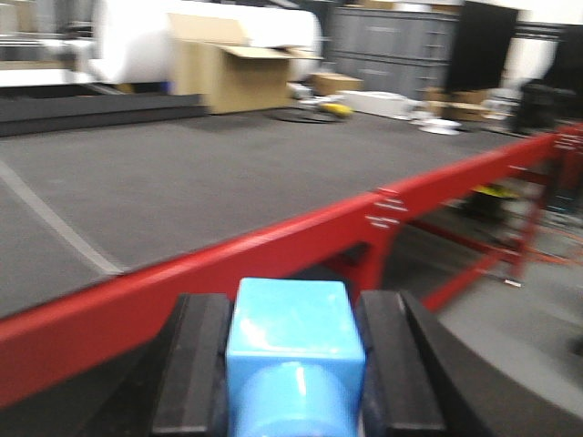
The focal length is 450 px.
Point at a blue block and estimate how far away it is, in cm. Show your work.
Position in the image: (293, 331)
Endpoints: (226, 357), (364, 357)
Apparent span = 364 - 226 = 138 px
Actual span ~ 2.9 cm
Depth = focal length * actual span / apparent span = 450 * 2.9 / 138 = 9.5 cm
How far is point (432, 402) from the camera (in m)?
0.083
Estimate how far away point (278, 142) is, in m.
1.403
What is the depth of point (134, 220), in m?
0.831
